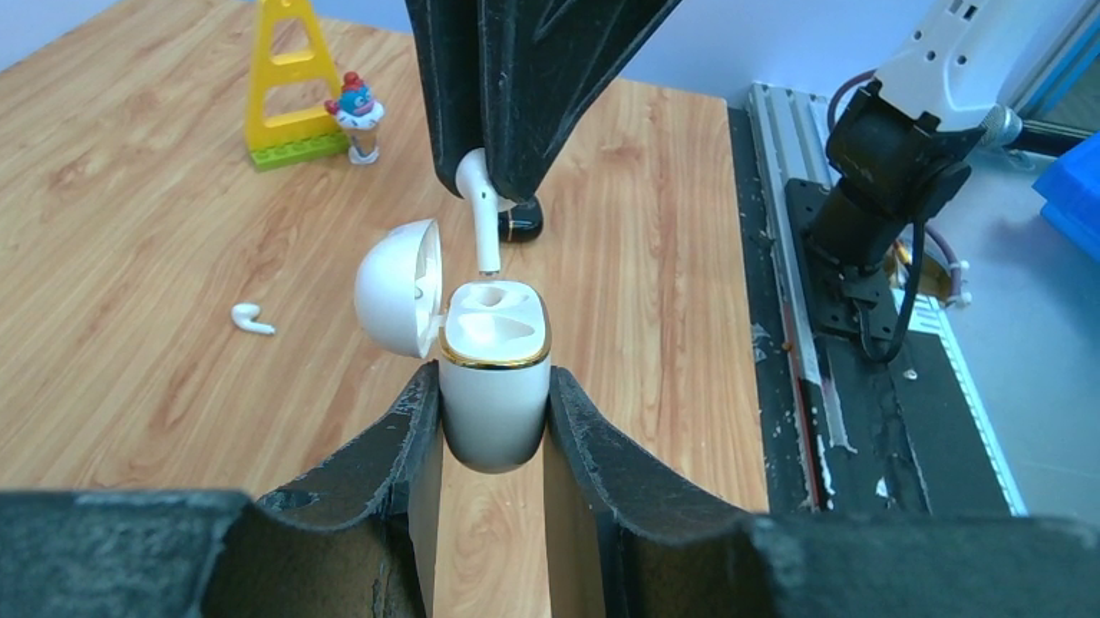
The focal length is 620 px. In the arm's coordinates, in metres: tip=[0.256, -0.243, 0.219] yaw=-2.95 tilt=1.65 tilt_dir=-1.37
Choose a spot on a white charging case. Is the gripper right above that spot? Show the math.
White charging case: pixel (489, 329)
Spot straight below the gripper: (497, 377)
Gap right in the picture ~ -0.003 m
Gap up in the picture ~ -0.012 m (measured parallel to the ground, though from here the point appears above the landing spot)
Picture right, in the arm's axes = (cos(yaw), sin(yaw)) = (cos(-2.95), sin(-2.95)) = (-0.982, -0.190)
Picture up, in the arm's axes = (-sin(yaw), cos(yaw)) = (0.190, -0.982)
Move = gap right * picture right + gap up * picture up = -0.003 * (-0.982, -0.190) + (-0.012) * (0.190, -0.982) = (0.001, 0.012) m
Target = tip + move = (0.256, -0.243) + (0.001, 0.012) = (0.257, -0.231) m
Length of the move = sqrt(0.001**2 + 0.012**2) = 0.012 m
Lined up (within 0.02 m)? 0.012 < 0.02, so yes
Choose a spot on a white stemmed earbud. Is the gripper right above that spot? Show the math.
White stemmed earbud: pixel (244, 313)
Spot straight below the gripper: (497, 377)
Gap right in the picture ~ -0.158 m
Gap up in the picture ~ 0.190 m
Picture right, in the arm's axes = (cos(yaw), sin(yaw)) = (cos(-2.95), sin(-2.95)) = (-0.982, -0.190)
Picture up, in the arm's axes = (-sin(yaw), cos(yaw)) = (0.190, -0.982)
Move = gap right * picture right + gap up * picture up = -0.158 * (-0.982, -0.190) + 0.190 * (0.190, -0.982) = (0.191, -0.157) m
Target = tip + move = (0.256, -0.243) + (0.191, -0.157) = (0.447, -0.400) m
Length of the move = sqrt(0.191**2 + (-0.157)**2) = 0.247 m
Lined up (within 0.02 m)? 0.247 >= 0.02, so no
